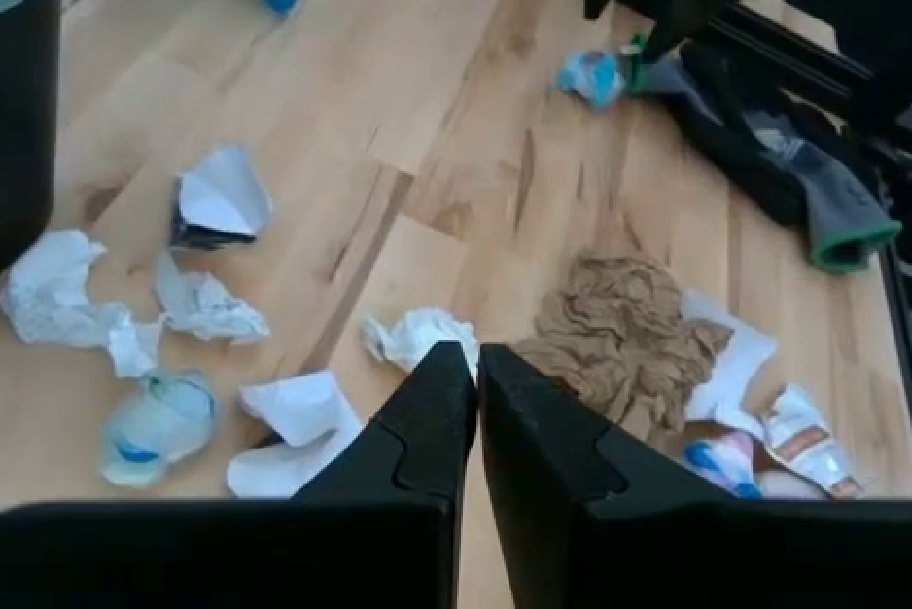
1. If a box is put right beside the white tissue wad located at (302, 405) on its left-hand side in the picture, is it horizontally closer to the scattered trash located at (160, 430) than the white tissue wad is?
Yes
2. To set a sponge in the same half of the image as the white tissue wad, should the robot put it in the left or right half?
Left
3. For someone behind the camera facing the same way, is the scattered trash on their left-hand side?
Yes
